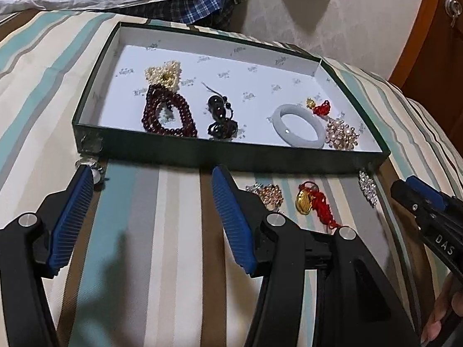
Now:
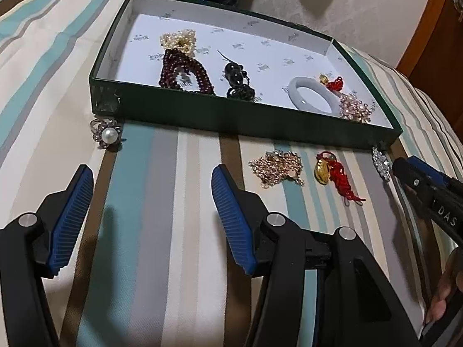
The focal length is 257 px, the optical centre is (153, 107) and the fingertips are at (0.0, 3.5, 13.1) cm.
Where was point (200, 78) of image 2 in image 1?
[183, 114]
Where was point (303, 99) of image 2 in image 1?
[287, 128]
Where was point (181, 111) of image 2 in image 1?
[162, 150]
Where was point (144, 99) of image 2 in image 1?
[126, 140]
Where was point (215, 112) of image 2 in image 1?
[196, 150]
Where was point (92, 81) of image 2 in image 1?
[75, 126]
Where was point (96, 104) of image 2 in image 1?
[80, 145]
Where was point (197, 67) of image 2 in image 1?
[180, 102]
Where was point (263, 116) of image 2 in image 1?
[243, 152]
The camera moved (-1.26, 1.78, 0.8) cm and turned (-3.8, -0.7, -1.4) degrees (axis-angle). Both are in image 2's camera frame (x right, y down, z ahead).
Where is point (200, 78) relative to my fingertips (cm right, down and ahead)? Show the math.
In image 1: (183, 114)
Lens distortion: small
Without the rotation = (183, 114) rotated by (3.8, 0.7, 1.4) degrees = (186, 98)
Disparity in y = 98 - 78 = 20 px
Pixels from centre = 98 - 107 = -9 px
Depth = (focal length × move down - pixels from centre × move ahead) / disparity = (257 × 1.78 - (-9) × 0.8) / 20 = (457.46 - (-7.2)) / 20 = 464.66 / 20 = 23.2 cm
Right of the camera ≈ 4.4 cm
Down from the camera ≈ -2.6 cm
Offset = (right, down, depth) - fingertips = (4.4, -2.6, 23.2) - (0.0, 3.5, 13.1) = (4.4, -6.1, 10.1) cm
Would closing now pinch that exact spot? no
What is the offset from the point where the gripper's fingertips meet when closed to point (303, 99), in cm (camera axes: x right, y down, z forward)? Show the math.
In image 1: (287, 128)
Lens distortion: too large to triangulate
Depth ≈ 23.0 cm
Right of the camera ≈ 15.4 cm
Down from the camera ≈ -0.8 cm
Offset = (right, down, depth) - fingertips = (15.4, -0.8, 23.0) - (0.0, 3.5, 13.1) = (15.4, -4.3, 9.9) cm
Would closing now pinch that exact spot? no
